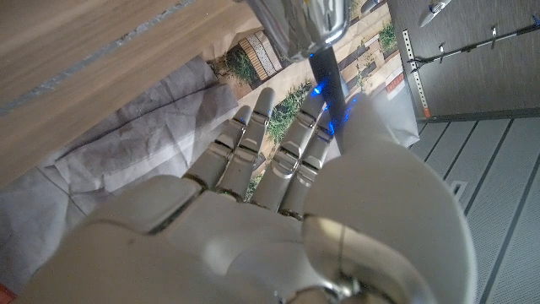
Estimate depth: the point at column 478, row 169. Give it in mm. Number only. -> 1423
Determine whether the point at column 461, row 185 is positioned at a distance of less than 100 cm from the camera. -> No
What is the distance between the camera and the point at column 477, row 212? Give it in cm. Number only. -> 124
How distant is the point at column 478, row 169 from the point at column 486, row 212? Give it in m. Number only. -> 0.37
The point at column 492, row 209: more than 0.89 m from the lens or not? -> Yes
